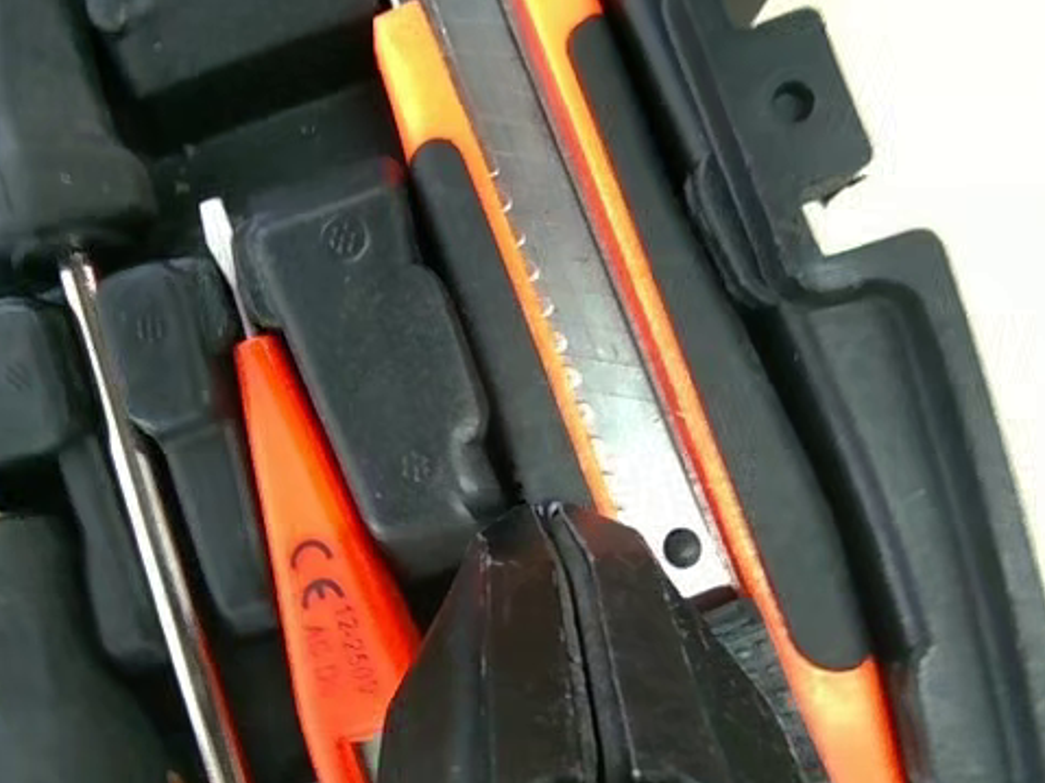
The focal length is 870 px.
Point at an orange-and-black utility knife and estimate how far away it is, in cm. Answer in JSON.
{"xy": [653, 400], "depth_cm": 10.6}
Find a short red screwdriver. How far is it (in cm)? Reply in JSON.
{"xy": [304, 568], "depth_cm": 10.9}
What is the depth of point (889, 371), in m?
0.10
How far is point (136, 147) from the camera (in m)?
0.12
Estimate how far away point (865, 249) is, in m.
0.10
